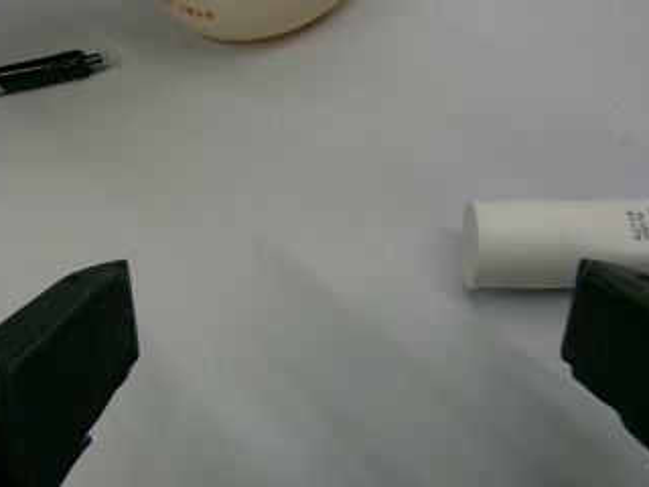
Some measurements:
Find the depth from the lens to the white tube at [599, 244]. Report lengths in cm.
11.2 cm
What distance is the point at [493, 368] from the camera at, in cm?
12.0 cm
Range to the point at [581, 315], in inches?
3.2 in
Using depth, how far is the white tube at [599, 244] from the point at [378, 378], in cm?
6.6 cm
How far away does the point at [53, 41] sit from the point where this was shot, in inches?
9.1 in
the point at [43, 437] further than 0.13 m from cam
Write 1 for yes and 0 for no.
0
